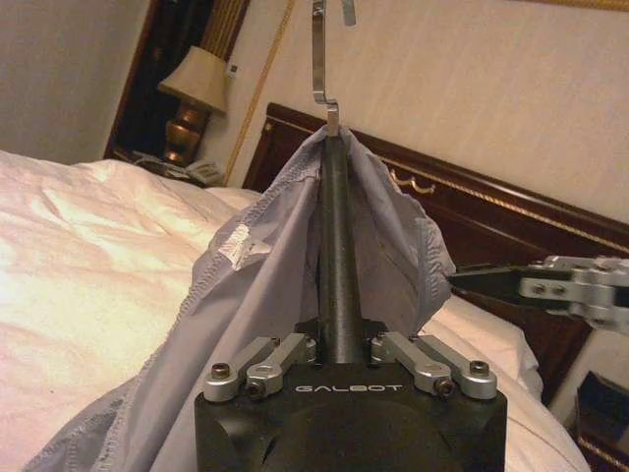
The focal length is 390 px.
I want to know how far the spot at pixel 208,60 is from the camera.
around 7.8 feet
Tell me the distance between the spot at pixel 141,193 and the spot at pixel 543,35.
around 5.8 feet
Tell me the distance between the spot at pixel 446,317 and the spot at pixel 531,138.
around 3.0 feet
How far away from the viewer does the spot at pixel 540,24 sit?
around 5.4 feet
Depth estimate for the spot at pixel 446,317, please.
around 4.2 feet
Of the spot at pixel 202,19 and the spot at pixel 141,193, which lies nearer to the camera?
the spot at pixel 141,193
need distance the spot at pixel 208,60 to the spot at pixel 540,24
around 5.9 feet
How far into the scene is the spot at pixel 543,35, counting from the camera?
around 5.4 feet
